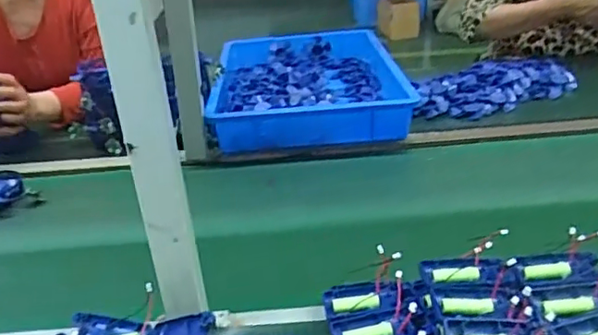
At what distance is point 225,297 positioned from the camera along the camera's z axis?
42.76 inches

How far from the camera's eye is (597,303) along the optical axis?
562 millimetres

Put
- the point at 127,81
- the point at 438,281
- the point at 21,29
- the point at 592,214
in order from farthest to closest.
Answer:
the point at 21,29 > the point at 592,214 > the point at 438,281 > the point at 127,81

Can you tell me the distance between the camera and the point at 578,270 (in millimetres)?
611

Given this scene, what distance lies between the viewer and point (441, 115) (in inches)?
42.58

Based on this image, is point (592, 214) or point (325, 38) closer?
point (592, 214)

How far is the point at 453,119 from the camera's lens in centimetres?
107.3

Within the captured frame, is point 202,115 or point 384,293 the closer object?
point 384,293

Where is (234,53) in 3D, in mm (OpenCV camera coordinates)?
(-151, -268, 1344)

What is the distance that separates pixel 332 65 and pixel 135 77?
91.1 centimetres

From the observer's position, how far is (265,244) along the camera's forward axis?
1.059 m

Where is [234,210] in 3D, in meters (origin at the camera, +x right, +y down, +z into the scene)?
(-0.116, 0.078, 1.029)

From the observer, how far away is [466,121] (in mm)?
1066

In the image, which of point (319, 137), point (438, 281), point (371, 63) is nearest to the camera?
point (438, 281)

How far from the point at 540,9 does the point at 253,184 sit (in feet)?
2.503

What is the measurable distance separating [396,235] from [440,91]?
306 millimetres

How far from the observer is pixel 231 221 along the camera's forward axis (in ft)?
3.400

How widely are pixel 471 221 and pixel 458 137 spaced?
14.8 centimetres

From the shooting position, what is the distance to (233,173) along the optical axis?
1009mm

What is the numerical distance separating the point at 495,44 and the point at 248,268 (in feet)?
2.680

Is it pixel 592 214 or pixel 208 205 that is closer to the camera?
pixel 592 214

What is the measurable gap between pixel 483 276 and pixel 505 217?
1.189ft

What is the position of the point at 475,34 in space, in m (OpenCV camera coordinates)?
(0.403, -0.304, 1.318)
